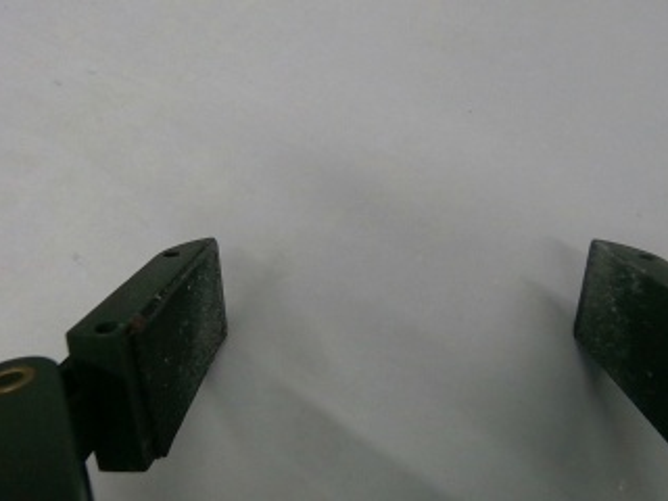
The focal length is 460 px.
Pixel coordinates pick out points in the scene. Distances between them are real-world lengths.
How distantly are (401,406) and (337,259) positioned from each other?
36mm

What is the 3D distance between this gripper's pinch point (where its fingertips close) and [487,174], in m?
0.04

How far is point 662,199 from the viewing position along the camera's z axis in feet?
0.37

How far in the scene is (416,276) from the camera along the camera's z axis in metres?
0.11

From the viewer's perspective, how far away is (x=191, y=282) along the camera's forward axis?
0.08m

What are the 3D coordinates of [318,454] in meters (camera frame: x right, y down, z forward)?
(-0.003, 0.041, 0.091)

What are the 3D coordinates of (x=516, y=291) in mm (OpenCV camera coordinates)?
(43, 10, 104)

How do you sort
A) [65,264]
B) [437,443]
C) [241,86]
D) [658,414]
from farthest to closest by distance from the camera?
1. [241,86]
2. [65,264]
3. [437,443]
4. [658,414]

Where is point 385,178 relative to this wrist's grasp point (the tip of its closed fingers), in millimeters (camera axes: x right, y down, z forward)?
(-2, -25, 7)

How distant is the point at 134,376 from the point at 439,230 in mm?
76

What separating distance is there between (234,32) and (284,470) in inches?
5.03

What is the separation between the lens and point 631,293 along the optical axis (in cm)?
7.3

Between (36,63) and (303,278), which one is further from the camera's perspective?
(36,63)

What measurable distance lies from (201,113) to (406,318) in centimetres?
8.2

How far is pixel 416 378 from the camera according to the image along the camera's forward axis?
96 millimetres

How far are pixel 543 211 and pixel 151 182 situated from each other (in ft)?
0.34

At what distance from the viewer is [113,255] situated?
11.3cm

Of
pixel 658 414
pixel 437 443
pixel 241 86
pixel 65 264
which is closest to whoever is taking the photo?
pixel 658 414

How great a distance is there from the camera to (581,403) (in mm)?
92

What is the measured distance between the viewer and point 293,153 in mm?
124

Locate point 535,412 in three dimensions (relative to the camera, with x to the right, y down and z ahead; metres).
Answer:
(0.042, 0.034, 0.092)

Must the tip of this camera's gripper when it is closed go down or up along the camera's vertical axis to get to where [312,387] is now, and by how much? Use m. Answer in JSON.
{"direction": "down", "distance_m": 0.023}

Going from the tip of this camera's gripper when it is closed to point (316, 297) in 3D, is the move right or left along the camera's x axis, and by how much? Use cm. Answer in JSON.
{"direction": "left", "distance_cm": 2.0}

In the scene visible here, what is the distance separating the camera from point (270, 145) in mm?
126

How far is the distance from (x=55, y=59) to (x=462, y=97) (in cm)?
12.4

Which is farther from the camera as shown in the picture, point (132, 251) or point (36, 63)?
point (36, 63)

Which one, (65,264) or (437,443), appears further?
(65,264)
